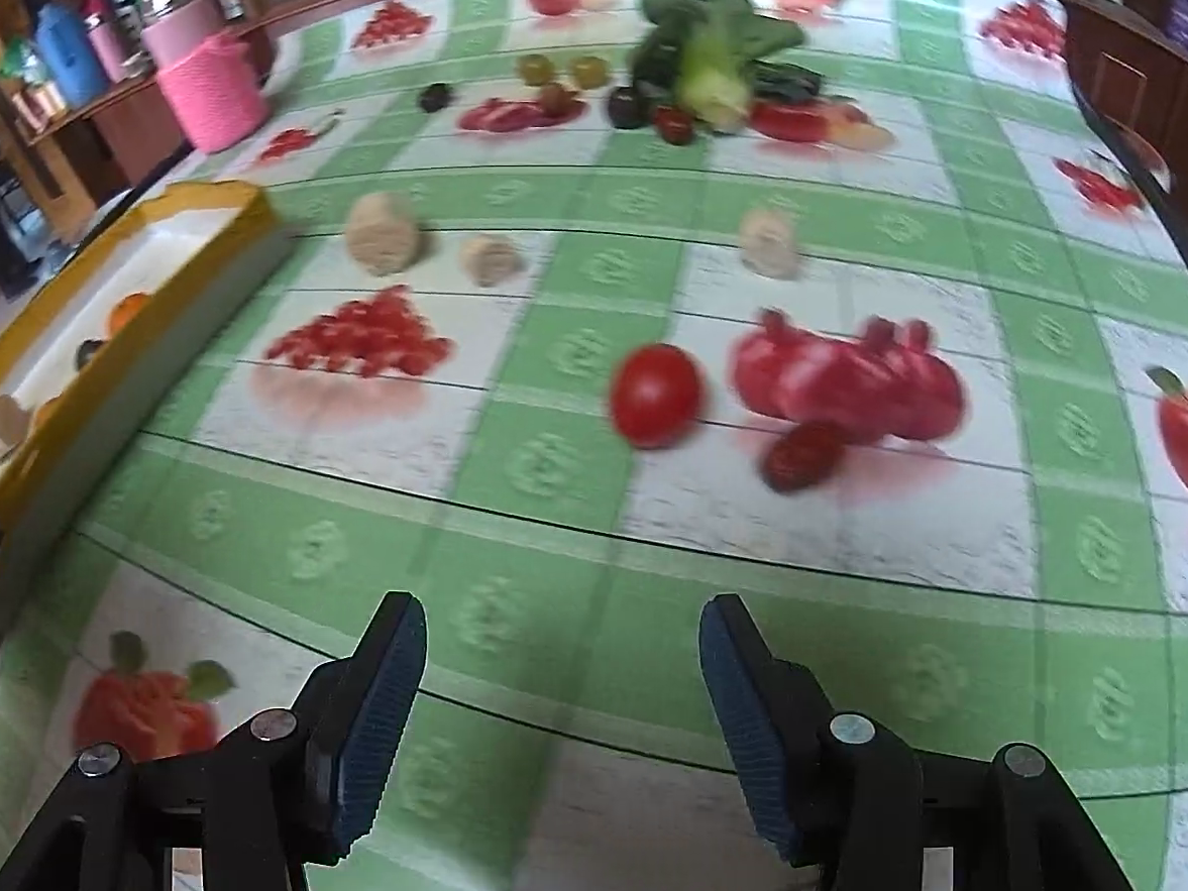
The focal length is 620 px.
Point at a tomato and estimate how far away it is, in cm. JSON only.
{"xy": [658, 394], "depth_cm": 18.2}
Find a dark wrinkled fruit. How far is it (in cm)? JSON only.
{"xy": [624, 111], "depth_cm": 31.6}
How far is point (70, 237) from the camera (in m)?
1.614
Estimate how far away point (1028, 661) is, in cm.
13.1
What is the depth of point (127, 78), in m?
1.133
